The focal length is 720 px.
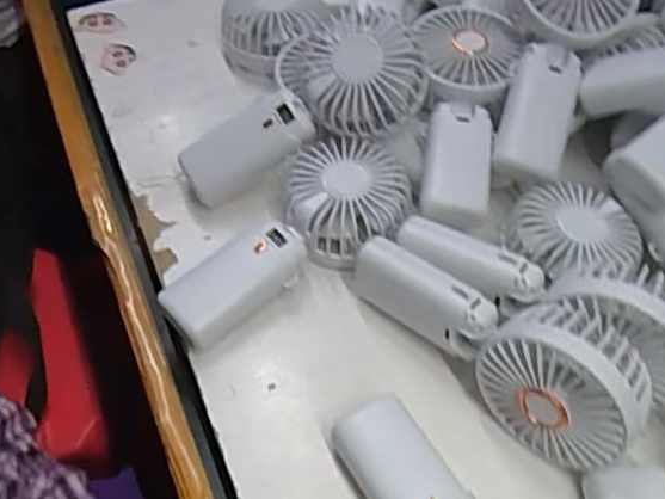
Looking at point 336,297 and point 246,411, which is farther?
point 336,297

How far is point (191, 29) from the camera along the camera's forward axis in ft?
2.068

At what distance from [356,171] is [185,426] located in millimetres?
192

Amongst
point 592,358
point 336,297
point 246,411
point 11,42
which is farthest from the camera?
point 11,42

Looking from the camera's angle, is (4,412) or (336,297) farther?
(336,297)

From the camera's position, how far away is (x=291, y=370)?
43.9cm

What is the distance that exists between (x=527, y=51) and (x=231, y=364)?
286 mm

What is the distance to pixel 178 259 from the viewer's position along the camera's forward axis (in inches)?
19.06

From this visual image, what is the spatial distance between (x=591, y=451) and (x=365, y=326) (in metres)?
0.153

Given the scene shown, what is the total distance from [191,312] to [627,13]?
359 millimetres

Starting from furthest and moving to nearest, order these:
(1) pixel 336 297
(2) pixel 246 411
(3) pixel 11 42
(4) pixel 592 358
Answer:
1. (3) pixel 11 42
2. (1) pixel 336 297
3. (2) pixel 246 411
4. (4) pixel 592 358

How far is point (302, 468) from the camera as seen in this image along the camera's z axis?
15.75 inches

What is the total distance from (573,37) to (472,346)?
0.234m

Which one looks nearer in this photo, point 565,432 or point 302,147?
point 565,432

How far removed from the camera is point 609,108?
1.627ft

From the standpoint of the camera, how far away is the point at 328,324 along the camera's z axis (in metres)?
0.459

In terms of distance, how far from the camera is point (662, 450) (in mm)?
414

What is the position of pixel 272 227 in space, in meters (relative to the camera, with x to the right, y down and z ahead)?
(-0.039, -0.014, 0.464)

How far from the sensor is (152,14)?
0.652 metres

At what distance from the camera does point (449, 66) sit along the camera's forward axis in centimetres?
52.4

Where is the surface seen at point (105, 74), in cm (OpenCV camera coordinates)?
(-18.8, -14.5, 59.7)

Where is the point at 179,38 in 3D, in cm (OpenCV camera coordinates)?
(-13.4, -18.5, 63.3)

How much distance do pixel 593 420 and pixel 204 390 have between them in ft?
0.716
